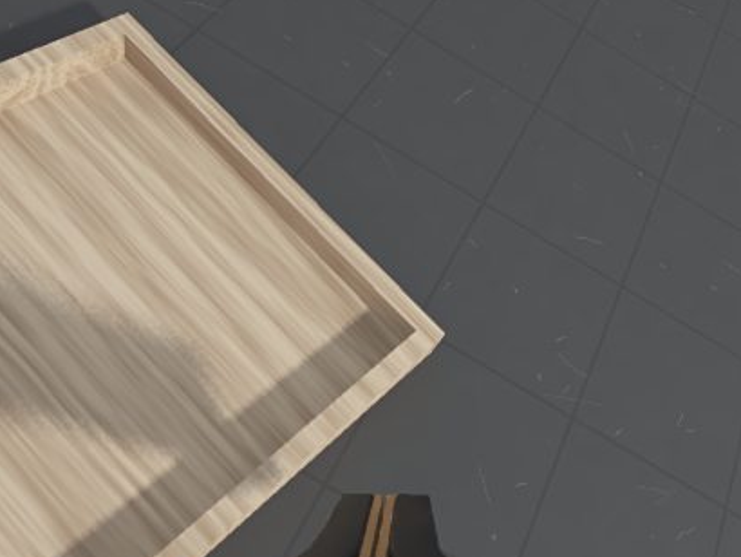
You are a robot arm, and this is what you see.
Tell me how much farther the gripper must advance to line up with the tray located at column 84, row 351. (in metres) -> 0.039 metres
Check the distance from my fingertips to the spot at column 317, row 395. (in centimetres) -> 6.0 centimetres
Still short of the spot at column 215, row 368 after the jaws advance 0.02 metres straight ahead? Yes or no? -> yes
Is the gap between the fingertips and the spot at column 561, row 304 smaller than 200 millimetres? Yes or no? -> yes
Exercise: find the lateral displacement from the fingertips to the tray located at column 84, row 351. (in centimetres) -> left 8.0 centimetres
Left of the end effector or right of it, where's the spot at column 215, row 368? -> left
